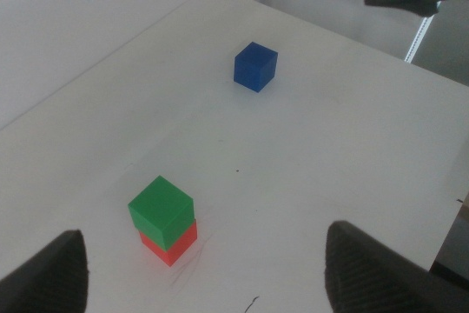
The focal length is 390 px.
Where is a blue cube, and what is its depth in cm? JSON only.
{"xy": [255, 66], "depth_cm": 63.2}
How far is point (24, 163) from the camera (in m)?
0.617
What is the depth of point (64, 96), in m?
0.704
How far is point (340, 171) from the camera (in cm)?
55.6
